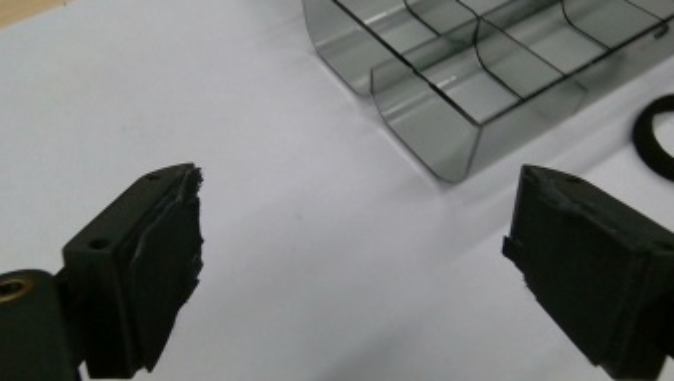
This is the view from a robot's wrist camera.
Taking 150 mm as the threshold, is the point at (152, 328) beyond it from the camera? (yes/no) no
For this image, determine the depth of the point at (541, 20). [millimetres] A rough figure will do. 232 mm
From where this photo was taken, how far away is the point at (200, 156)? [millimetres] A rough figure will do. 200 mm
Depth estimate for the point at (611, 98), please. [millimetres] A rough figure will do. 204 mm
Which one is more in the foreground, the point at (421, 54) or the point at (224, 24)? the point at (421, 54)
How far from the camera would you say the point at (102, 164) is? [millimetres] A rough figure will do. 201 mm
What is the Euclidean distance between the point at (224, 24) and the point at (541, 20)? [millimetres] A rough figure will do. 178 mm
